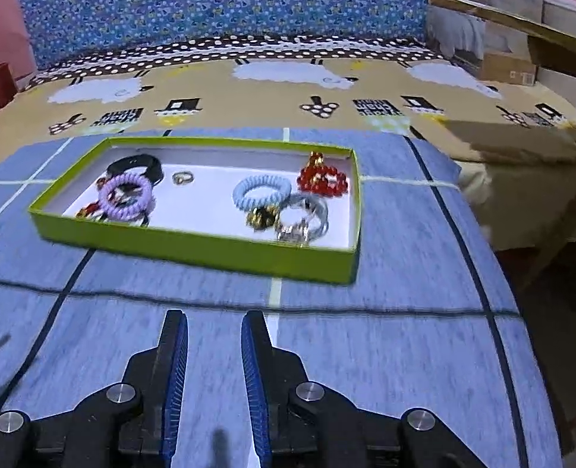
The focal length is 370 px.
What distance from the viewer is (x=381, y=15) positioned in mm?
1257

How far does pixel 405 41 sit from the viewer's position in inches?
51.57

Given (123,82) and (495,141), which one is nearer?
(495,141)

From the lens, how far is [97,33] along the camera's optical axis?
117.1 cm

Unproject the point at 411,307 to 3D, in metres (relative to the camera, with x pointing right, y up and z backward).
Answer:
(0.087, -0.049, -0.240)

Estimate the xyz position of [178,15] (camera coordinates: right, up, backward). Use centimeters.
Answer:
(-38.4, 84.9, -118.5)

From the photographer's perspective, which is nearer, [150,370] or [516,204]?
[150,370]

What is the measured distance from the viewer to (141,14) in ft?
3.803

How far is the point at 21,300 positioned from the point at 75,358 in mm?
83

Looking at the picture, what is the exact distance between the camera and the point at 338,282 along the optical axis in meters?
0.255

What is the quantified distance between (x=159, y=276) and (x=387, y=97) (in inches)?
28.57

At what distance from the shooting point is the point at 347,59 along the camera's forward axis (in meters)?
1.113

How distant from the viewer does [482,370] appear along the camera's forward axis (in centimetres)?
20.0

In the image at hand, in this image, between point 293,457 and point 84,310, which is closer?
point 293,457

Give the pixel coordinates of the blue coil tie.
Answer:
(262,192)

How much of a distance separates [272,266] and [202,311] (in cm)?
5.7

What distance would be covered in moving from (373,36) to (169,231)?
1.403 m

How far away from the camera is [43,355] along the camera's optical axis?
0.623ft
